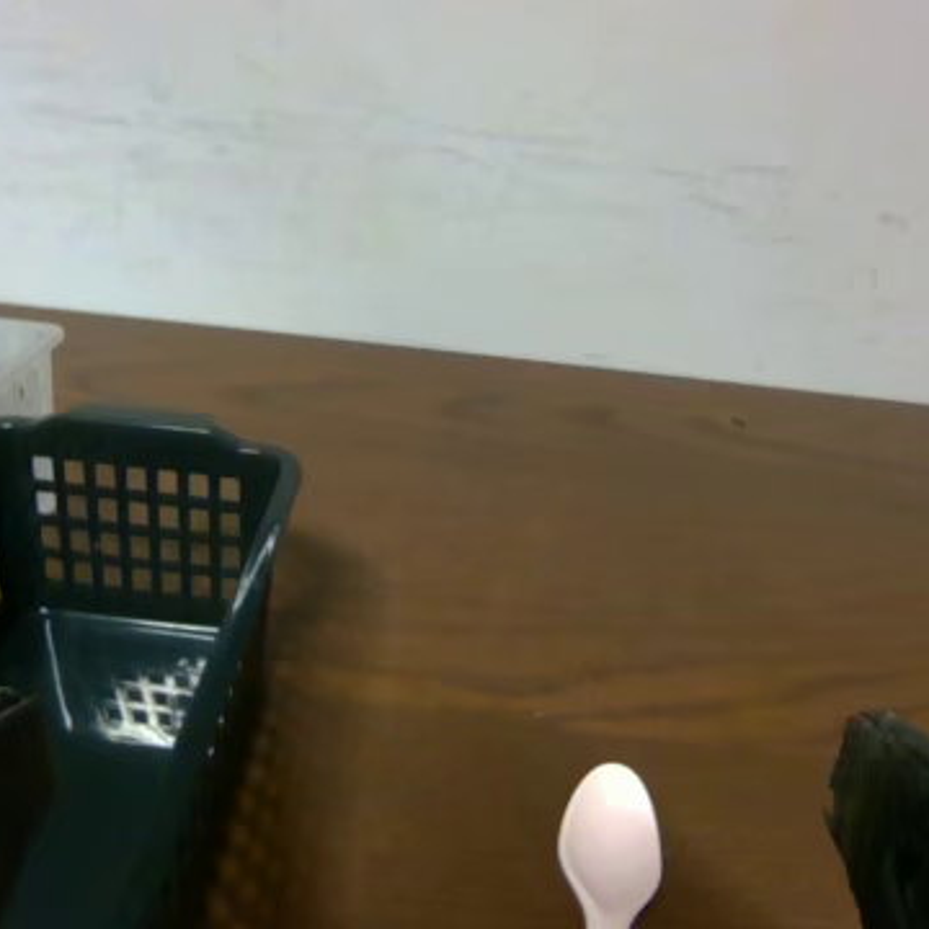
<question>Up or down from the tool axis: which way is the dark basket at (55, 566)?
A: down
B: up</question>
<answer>A</answer>
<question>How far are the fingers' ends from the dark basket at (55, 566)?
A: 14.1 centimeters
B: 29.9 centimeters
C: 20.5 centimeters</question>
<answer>B</answer>
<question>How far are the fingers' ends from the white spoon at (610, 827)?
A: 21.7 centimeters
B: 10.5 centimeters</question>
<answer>A</answer>
